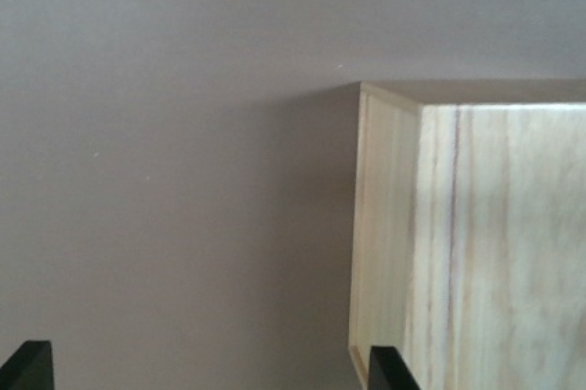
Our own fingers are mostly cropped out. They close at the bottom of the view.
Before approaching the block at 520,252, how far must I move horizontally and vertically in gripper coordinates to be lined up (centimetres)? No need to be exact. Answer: 24 cm to the right, 3 cm down
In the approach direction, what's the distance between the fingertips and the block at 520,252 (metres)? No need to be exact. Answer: roughly 0.28 m
